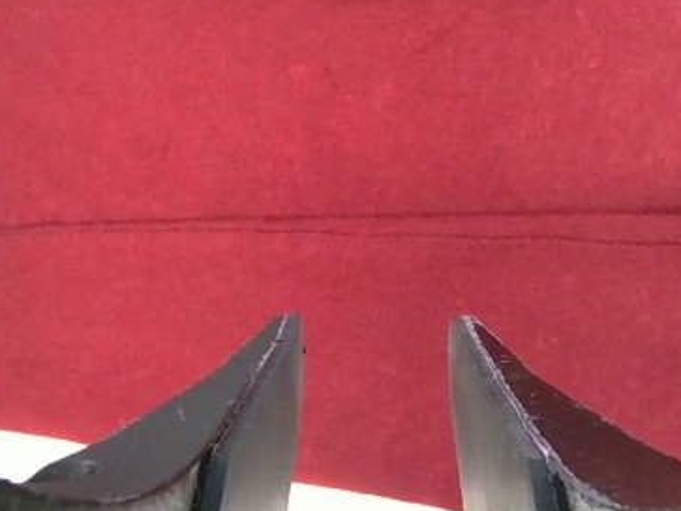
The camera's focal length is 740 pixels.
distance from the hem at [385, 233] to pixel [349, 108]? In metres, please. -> 0.045 m
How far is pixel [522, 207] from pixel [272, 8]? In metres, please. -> 0.111 m
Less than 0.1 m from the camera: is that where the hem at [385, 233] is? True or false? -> False
